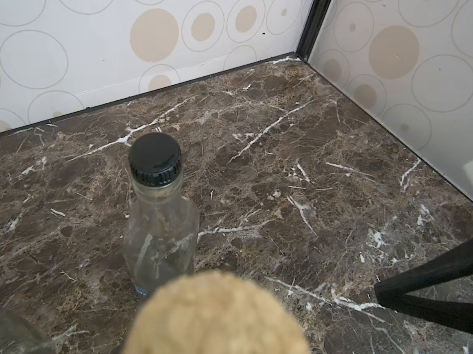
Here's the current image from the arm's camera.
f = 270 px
Q: Quick check: fingertips to the bottle located at (162, 228), along the approach axis, how far? Tell me briefly.
A: The bottle located at (162, 228) is 77 millimetres ahead.
Q: Quick check: fingertips to the black cap, along the approach axis, how far? Tell me briefly.
A: The black cap is 66 millimetres ahead.
Q: Need the left-right offset of the black cap wrt the fingertips. Tell me briefly.
A: About 26 millimetres to the left.
Q: by how far is the black cap above or below the gripper axis in the wrist cam image
Tell me briefly.
A: Approximately 20 millimetres up.
Q: Tell me the sideways offset of the bottle located at (162, 228) relative to the end effector. Tell me briefly.
A: About 27 millimetres to the left.
